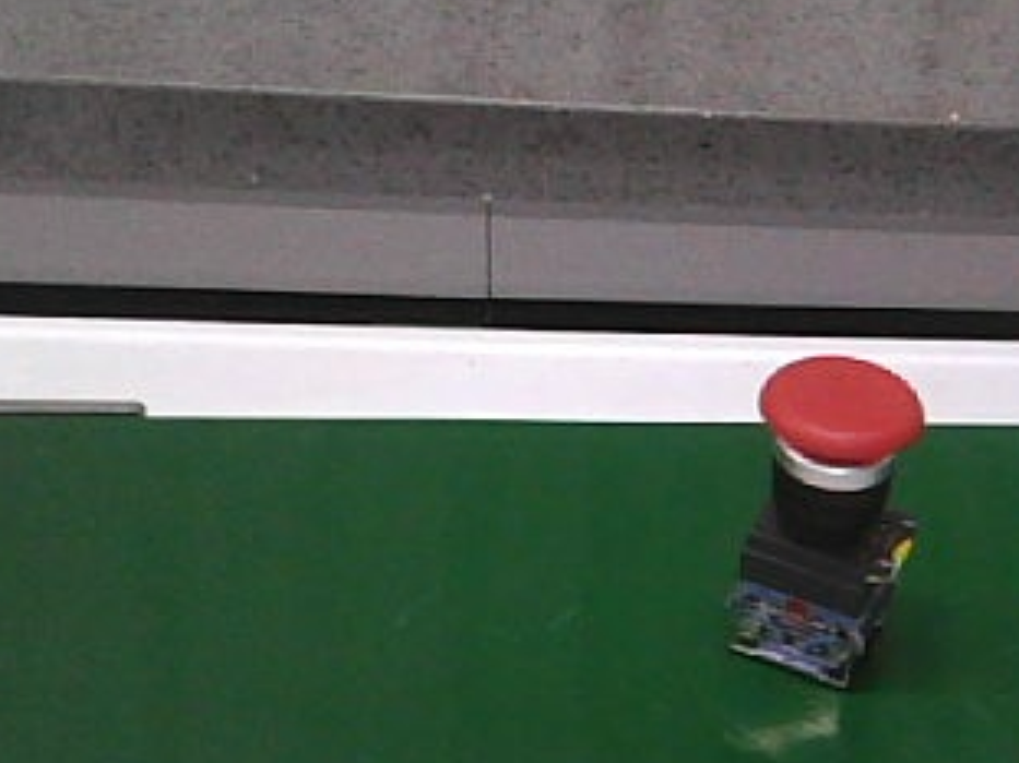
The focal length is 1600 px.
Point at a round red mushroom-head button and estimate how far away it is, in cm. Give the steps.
Pixel: (833, 407)
Endpoints: (761, 410), (922, 410)
Span in the image = 922 − 761 = 161 px
Real span ≈ 3.6 cm
Depth = focal length × real span / span in the image = 1600 × 3.6 / 161 = 35.8 cm
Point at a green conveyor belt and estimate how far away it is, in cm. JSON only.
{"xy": [40, 610], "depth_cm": 39.3}
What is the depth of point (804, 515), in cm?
36.8
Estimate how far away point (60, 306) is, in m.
0.625
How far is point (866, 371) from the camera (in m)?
0.372
